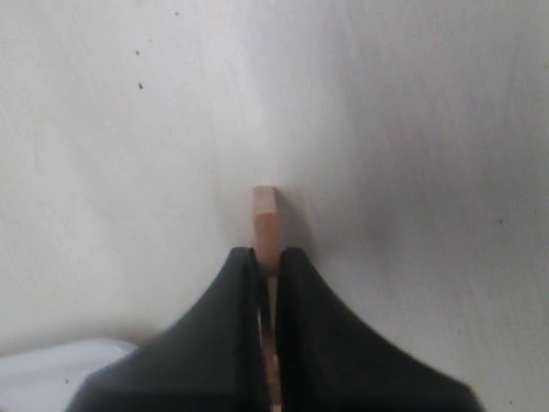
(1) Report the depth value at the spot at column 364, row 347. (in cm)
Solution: Estimated at 6.9 cm.
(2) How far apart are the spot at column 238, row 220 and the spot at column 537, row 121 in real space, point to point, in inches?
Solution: It's about 3.4 in.
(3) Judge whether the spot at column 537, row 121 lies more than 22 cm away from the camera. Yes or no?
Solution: no
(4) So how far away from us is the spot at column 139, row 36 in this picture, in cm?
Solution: It's 12.3 cm away.
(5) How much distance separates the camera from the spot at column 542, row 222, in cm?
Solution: 11.7 cm from the camera.
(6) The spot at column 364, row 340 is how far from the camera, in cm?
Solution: Around 7.1 cm.
